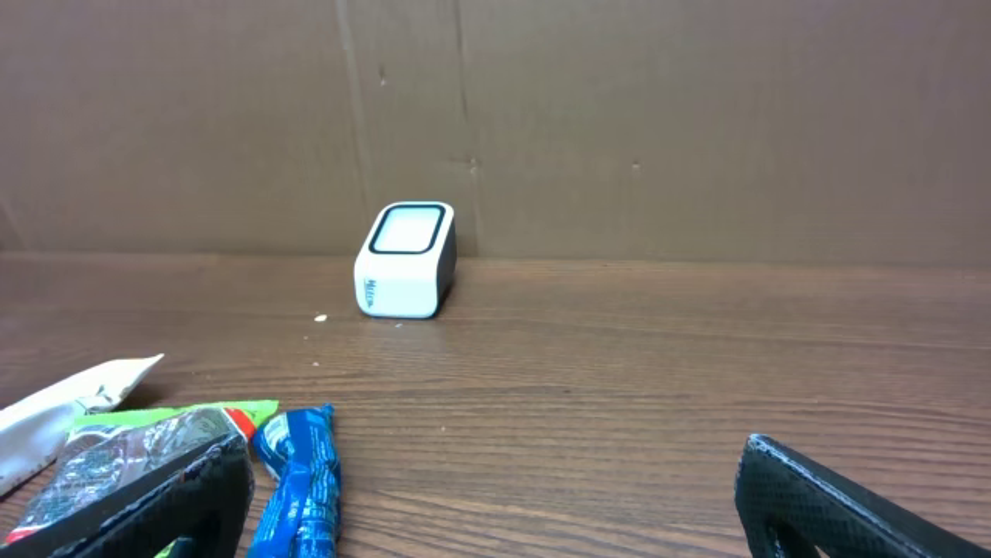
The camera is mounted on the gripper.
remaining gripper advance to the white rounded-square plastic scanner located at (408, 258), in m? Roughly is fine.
0.40 m more.
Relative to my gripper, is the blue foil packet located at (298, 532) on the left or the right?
Left, as far as I can tell.
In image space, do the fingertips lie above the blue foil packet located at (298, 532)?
Yes.
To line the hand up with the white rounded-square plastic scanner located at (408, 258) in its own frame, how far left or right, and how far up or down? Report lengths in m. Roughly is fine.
Move 0.09 m left and 0.12 m down.
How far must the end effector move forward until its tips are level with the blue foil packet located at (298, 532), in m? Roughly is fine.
0.10 m forward.
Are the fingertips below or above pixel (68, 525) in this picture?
In the picture, the fingertips are above pixel (68, 525).
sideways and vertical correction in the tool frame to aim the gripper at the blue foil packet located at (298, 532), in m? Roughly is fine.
Move 0.10 m left and 0.15 m down.
